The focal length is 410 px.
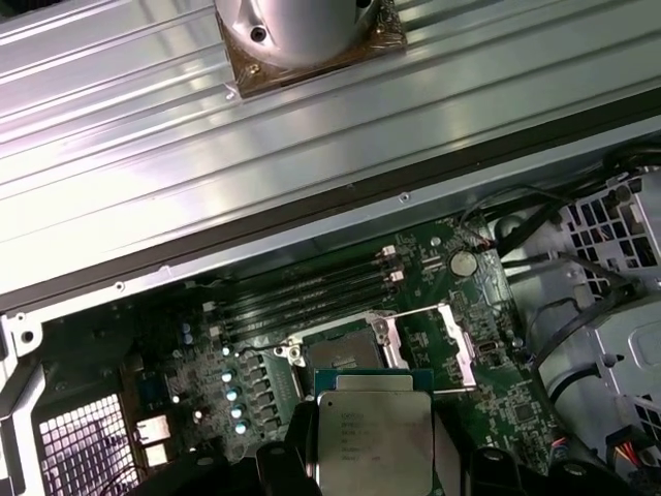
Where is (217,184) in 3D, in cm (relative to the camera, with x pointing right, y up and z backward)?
(-10.1, 6.5, -37.1)

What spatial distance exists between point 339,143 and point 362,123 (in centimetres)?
2.7

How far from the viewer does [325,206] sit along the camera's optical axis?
0.186 m

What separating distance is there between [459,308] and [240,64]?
28.8cm

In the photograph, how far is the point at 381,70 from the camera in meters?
0.371

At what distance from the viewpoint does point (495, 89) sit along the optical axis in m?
0.360

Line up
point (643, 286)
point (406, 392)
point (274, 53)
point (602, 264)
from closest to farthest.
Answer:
point (406, 392) → point (643, 286) → point (602, 264) → point (274, 53)

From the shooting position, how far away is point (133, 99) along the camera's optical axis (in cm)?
38.6

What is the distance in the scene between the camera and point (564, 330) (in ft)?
0.854

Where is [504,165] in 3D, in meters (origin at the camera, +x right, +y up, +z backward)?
(0.079, 0.041, -0.183)

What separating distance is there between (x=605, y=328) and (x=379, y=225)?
15.2 cm

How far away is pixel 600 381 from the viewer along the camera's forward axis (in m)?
0.323

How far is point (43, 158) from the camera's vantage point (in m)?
0.385

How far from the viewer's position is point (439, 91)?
36.4 centimetres

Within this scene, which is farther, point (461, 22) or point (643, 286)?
point (461, 22)

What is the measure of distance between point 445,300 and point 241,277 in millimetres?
165

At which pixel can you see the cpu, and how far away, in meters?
[371, 444], 0.143 meters

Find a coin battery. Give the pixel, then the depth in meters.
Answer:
[463,265], 0.321 meters

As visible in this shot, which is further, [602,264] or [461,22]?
[461,22]
